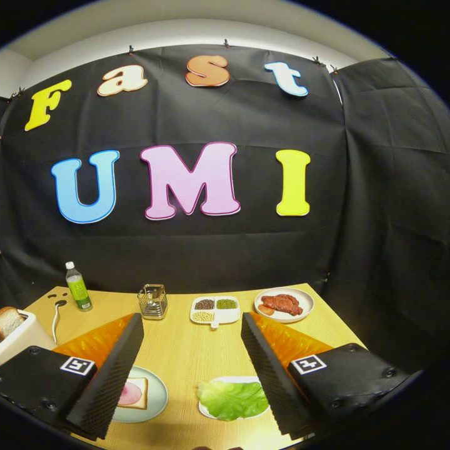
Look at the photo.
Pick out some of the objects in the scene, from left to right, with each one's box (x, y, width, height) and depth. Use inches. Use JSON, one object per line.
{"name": "green labeled plastic bottle", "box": [66, 261, 26, 50], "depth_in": 24.0}
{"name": "purple letter M", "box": [141, 142, 99, 78], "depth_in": 28.7}
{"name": "white divided tray", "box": [189, 296, 52, 33], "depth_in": 22.8}
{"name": "white round plate", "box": [254, 288, 60, 35], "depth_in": 22.4}
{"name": "reddish brown cooked meat", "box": [261, 294, 42, 22], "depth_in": 22.7}

